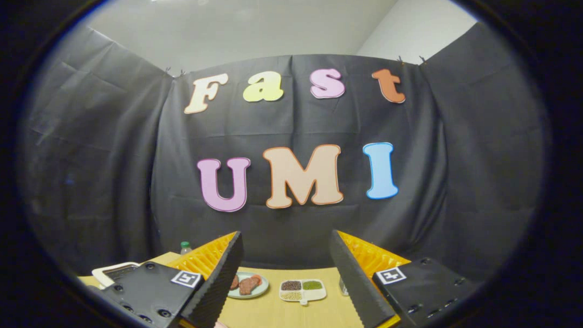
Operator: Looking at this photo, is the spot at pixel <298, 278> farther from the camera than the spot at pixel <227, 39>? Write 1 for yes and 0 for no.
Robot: 0
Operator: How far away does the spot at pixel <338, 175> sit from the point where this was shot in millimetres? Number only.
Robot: 811
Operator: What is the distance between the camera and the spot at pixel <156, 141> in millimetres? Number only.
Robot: 919
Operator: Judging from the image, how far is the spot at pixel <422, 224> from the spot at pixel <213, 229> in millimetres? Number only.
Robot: 1114
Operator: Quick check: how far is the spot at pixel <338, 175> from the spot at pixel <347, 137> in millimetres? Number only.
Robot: 221
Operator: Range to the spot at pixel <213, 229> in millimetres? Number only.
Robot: 816
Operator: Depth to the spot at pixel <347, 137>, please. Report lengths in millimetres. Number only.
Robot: 833
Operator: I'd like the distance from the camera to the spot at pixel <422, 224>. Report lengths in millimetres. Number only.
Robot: 701
